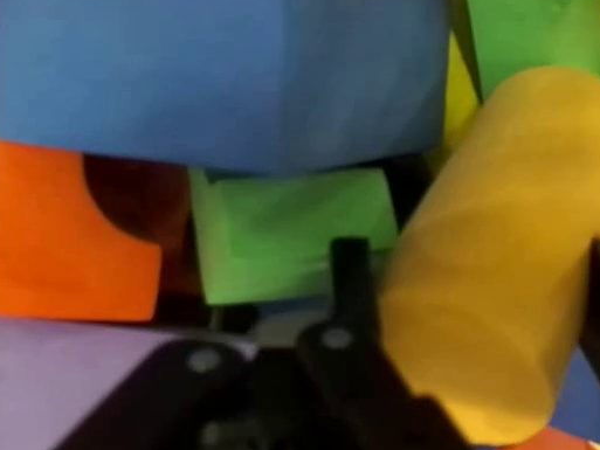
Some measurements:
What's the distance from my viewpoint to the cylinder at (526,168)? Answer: About 0.167 m
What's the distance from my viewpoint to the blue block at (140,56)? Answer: About 0.163 m
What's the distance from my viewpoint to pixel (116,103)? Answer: About 0.168 m
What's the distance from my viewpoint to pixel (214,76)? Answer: About 0.159 m
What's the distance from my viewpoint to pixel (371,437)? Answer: About 0.095 m
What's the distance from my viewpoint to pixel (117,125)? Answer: About 0.169 m
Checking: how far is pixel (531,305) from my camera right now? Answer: About 0.149 m
